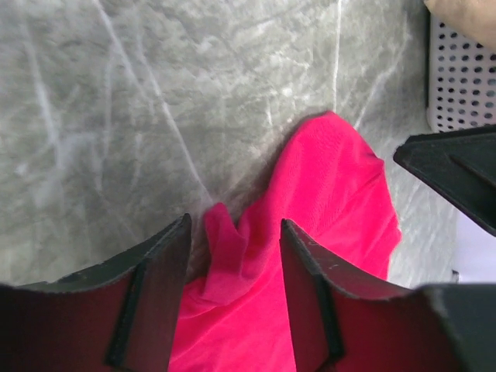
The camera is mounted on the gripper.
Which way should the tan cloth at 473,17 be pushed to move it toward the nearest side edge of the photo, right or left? right
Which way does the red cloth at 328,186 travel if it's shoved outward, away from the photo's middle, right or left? right
